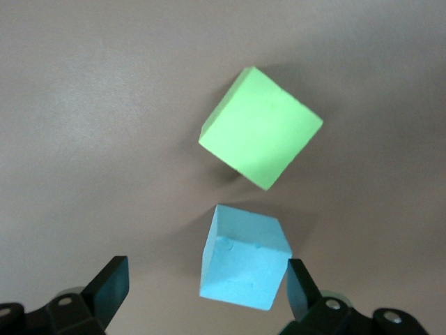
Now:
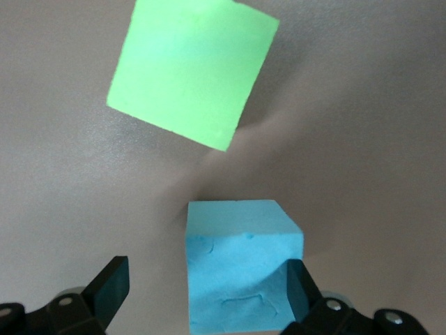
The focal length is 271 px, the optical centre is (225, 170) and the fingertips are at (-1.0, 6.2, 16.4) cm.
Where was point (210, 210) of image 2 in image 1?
[232, 216]
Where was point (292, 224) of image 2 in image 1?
[286, 243]
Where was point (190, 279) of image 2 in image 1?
[211, 262]
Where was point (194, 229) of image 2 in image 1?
[222, 230]
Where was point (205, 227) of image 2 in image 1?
[229, 231]
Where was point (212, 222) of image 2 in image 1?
[233, 227]
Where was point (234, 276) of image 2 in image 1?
[240, 268]
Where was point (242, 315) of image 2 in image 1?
[237, 292]
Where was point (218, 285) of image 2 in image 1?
[228, 270]
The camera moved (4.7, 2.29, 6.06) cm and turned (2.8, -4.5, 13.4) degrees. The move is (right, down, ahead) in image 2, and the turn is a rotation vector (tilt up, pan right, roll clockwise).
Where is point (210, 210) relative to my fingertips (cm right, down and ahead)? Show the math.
Same point in image 1: (232, 216)
Lens distortion: small
Without the rotation = (232, 216) rotated by (-2.8, 4.5, -13.4) degrees = (266, 225)
Disparity in x = 266 - 210 = 56 px
Pixels from centre = 266 - 225 = 41 px
Depth = (focal length · move right - pixels from centre · move ahead) / disparity = (271 · 4.7 - 41 · 6.06) / 56 = (1273.7 - 248.46) / 56 = 1025.24 / 56 = 18.3 cm
Right of the camera = (x - centre x) · depth / focal length = (210 - 225) · 18.3 / 271 = -1.0 cm
Down from the camera = (y - centre y) · depth / focal length = (210 - 170) · 18.3 / 271 = 2.7 cm
From the fingertips = (right, down, depth) - fingertips = (-1.0, 2.7, 18.3) - (-1.0, 6.2, 16.4) = (0.0, -3.5, 1.9) cm
Between the fingers? no
